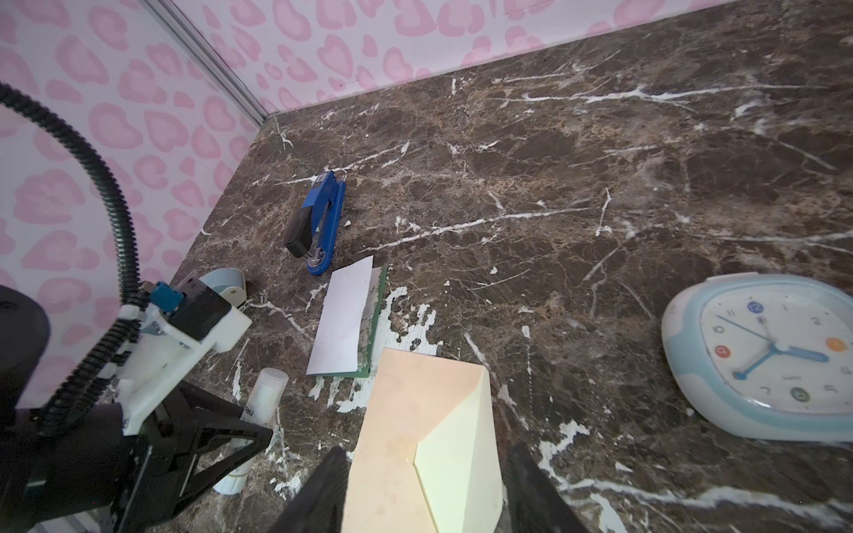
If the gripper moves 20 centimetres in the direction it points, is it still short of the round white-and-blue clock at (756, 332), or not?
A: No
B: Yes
A
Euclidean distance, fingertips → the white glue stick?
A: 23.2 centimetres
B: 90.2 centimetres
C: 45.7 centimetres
A
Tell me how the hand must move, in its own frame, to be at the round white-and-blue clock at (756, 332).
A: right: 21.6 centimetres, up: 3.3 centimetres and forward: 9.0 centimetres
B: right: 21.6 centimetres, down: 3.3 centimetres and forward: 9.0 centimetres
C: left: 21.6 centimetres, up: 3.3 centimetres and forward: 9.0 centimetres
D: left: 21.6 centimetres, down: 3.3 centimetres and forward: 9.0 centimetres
B
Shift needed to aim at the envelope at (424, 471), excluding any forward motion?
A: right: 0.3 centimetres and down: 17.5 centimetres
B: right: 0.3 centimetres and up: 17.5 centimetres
A
